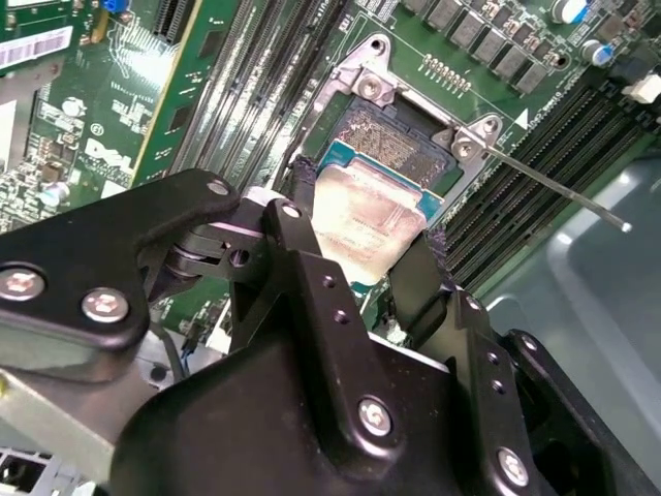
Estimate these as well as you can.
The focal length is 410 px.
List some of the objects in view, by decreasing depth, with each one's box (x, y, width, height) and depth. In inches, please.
1. silver cylindrical capacitor: [37, 182, 33, 26]; 7.2 in
2. green computer motherboard: [0, 0, 661, 335]; 6.4 in
3. silver cylindrical capacitor: [580, 39, 35, 28]; 5.6 in

